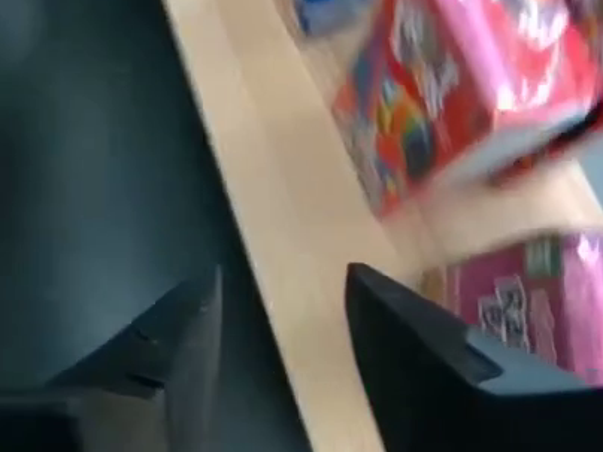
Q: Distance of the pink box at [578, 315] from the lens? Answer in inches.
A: 5.6 inches
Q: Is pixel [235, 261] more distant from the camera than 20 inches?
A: no
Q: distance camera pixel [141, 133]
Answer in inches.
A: 10.8 inches
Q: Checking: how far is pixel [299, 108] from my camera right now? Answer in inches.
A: 10.9 inches
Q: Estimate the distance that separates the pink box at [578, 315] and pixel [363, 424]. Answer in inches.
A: 5.2 inches
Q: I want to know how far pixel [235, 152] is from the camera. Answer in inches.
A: 10.5 inches
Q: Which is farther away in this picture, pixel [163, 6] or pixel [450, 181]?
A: pixel [163, 6]
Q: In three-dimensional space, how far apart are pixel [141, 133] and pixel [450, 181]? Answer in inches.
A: 6.7 inches
